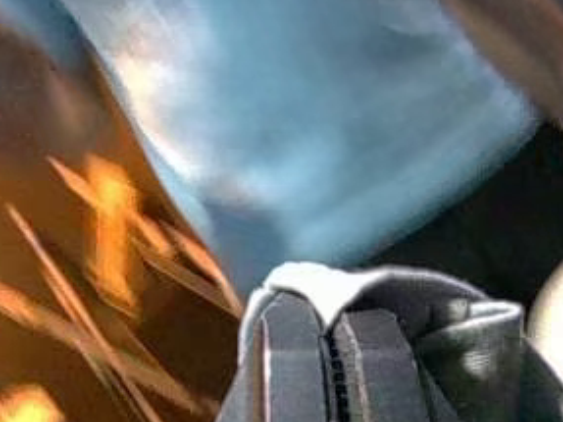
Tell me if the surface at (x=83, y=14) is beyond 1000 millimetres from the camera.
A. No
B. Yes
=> A. No
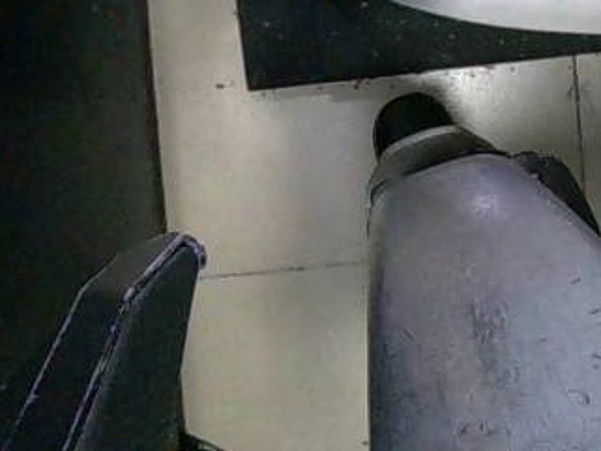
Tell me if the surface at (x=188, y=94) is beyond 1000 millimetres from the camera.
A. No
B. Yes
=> A. No
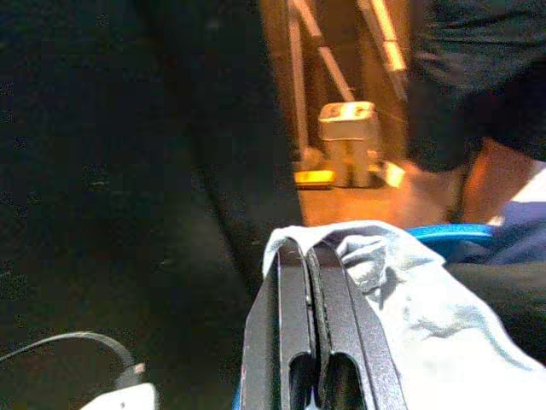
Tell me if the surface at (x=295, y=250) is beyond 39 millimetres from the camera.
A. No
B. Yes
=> B. Yes
